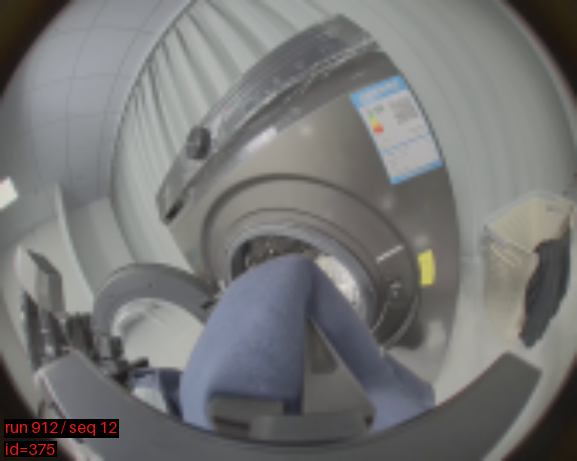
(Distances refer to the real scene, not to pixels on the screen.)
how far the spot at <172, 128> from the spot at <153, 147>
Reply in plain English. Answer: The real-world distance between the spot at <172, 128> and the spot at <153, 147> is approximately 38.0 cm.
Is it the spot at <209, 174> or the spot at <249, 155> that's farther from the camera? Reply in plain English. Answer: Of the spot at <209, 174> and the spot at <249, 155>, the camera is farther from the spot at <209, 174>.
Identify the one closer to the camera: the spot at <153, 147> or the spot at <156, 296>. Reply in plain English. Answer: Between the spot at <156, 296> and the spot at <153, 147>, the nearer to the camera turns out to be the spot at <156, 296>.
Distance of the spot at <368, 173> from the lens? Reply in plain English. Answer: The spot at <368, 173> appears at a camera distance of 15.7 cm.
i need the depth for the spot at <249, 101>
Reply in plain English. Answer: The spot at <249, 101> appears at a camera distance of 16.8 cm.
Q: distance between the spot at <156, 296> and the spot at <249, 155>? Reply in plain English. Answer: A straight line from the spot at <156, 296> to the spot at <249, 155> would be 38.7 cm long.
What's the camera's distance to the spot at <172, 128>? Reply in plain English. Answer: The distance from the camera to the spot at <172, 128> comes out to 88.2 cm.
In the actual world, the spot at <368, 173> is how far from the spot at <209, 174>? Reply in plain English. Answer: The distance separating the spot at <368, 173> and the spot at <209, 174> is roughly 24.7 cm.
